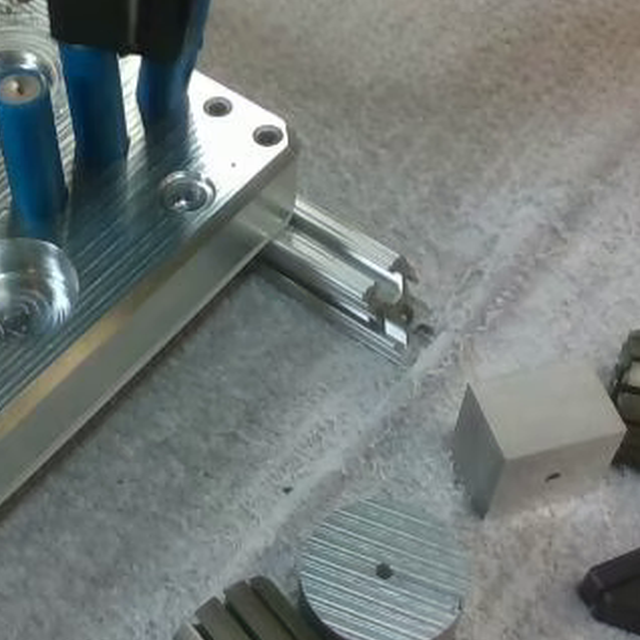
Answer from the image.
Let's figure out how wide the small grey block is. I need it in m.
Answer:
0.051 m.
What does the blue cylinder at (19, 91) measure lengthwise? I need it in m.
Answer:
0.048 m.
how wide would u say the blue cylinder at (19, 91) is
I need it in m.
Answer:
0.016 m.
